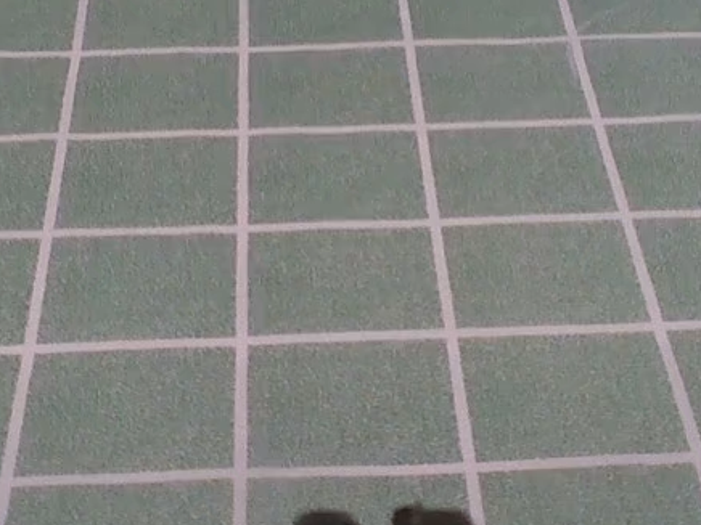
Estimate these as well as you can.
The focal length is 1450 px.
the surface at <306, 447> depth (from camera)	11.5 inches
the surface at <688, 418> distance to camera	11.8 inches
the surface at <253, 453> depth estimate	11.5 inches
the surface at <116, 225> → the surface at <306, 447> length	3.2 inches
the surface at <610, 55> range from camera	15.5 inches
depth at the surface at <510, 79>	15.2 inches
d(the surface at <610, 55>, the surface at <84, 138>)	5.6 inches
